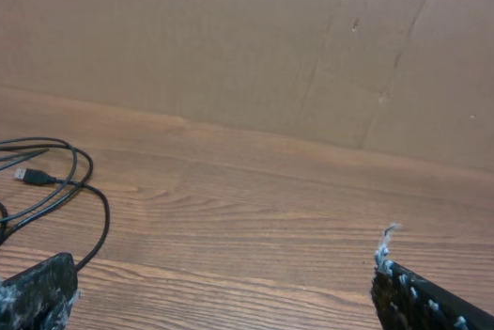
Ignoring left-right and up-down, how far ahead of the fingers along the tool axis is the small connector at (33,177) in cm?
~24.6 cm.
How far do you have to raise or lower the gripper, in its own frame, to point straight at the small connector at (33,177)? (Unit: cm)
Down: 10.0 cm.
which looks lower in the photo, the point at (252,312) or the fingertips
The point at (252,312).
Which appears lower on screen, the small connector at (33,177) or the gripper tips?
The gripper tips.
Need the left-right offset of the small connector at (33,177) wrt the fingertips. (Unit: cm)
Left: 23.3 cm.
